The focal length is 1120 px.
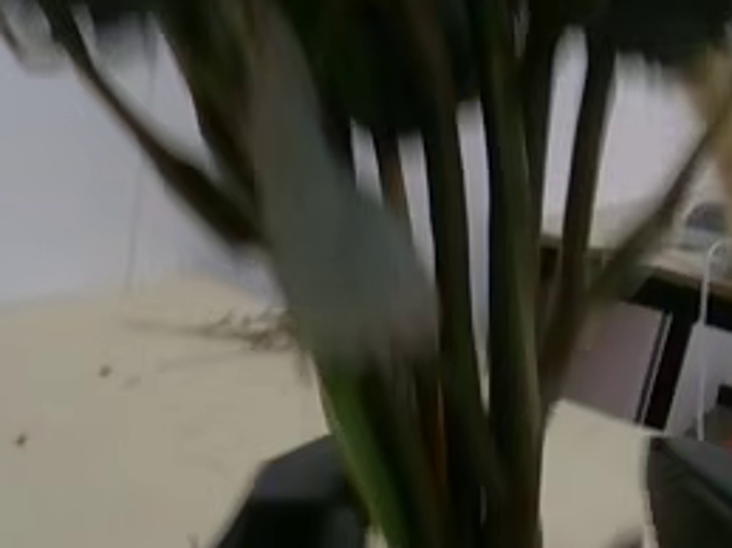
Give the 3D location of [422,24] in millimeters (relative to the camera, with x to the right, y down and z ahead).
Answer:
(4, -19, 87)

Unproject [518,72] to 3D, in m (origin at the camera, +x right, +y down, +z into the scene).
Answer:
(0.012, -0.016, 0.091)

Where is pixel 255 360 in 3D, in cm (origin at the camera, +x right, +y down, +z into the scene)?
(-7.1, 5.7, 73.1)

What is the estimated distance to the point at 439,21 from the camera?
0.289 ft

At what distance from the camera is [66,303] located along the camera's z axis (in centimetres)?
76.8

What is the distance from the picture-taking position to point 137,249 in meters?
0.822

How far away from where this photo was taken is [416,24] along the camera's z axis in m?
0.087

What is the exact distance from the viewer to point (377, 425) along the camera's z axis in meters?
0.089

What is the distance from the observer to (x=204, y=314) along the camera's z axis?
0.809m

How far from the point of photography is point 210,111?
8.5 cm

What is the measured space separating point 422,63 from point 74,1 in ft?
0.084

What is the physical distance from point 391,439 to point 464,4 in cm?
3.5

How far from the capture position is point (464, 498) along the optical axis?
93 millimetres

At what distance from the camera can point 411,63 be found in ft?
0.287
